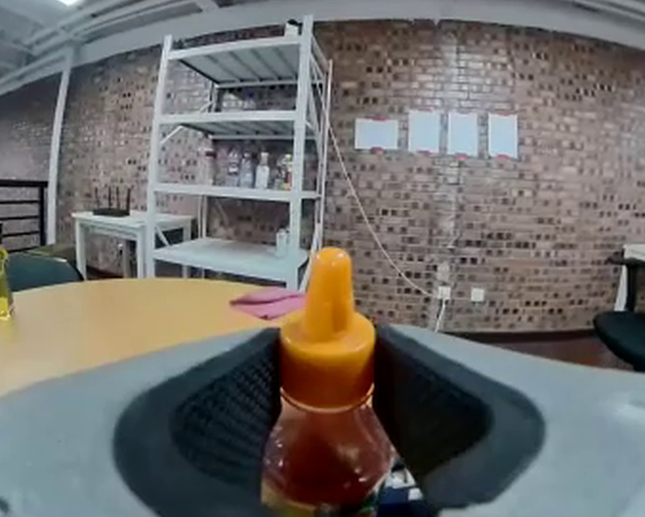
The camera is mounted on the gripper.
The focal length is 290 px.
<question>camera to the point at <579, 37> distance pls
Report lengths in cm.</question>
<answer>132.0</answer>
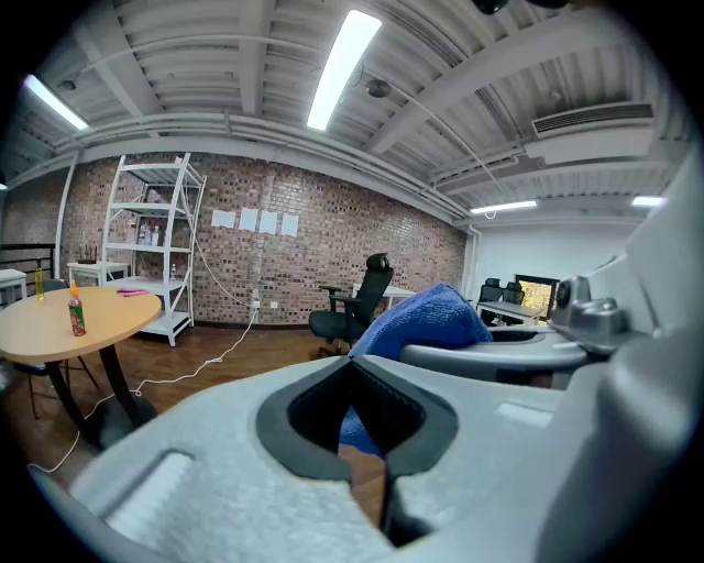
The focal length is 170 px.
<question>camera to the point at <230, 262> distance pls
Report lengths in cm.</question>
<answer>187.6</answer>
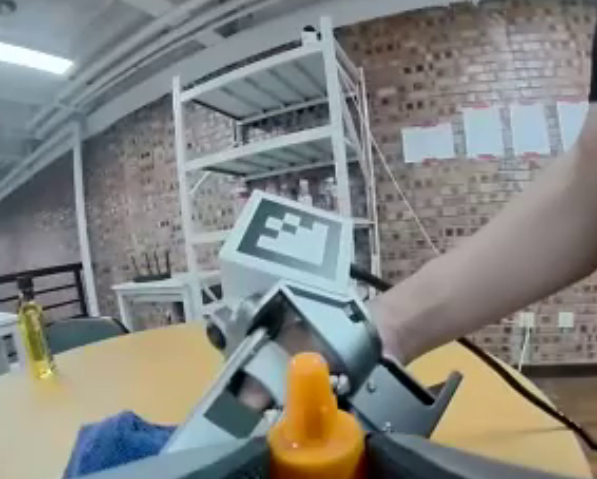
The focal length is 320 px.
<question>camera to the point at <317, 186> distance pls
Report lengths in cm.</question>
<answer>212.4</answer>
